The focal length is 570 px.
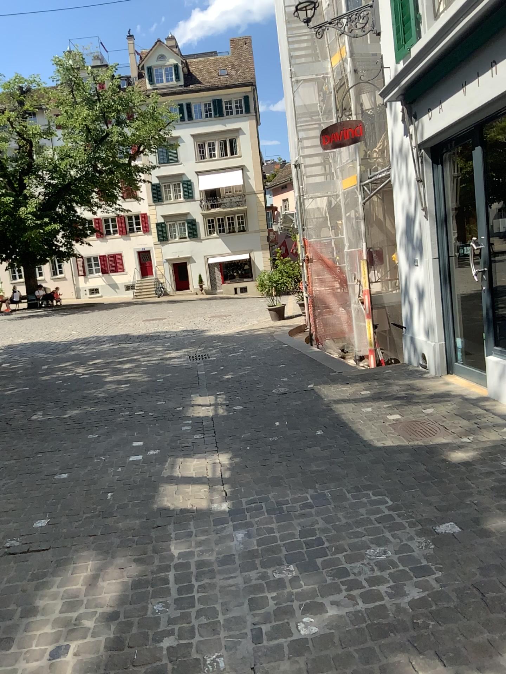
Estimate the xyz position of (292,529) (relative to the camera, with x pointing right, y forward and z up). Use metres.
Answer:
(0.21, 3.04, -1.05)

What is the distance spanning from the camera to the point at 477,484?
3277 millimetres

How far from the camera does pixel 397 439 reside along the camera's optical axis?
4250 mm

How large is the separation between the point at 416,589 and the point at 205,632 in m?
0.88

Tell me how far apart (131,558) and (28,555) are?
595 mm

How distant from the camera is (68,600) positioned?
8.42ft

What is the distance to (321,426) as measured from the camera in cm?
487

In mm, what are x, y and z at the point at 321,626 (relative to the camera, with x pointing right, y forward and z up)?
(264, 2215, -1142)

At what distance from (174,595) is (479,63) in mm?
4413

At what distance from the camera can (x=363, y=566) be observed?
259 centimetres

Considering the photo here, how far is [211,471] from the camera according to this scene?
4109mm

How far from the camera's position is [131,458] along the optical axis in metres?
4.55

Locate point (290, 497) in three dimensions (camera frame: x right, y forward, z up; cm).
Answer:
(22, 347, -100)

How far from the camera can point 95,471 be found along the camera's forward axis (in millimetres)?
4316

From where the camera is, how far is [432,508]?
3062mm

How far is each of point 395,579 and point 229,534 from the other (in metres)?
0.98
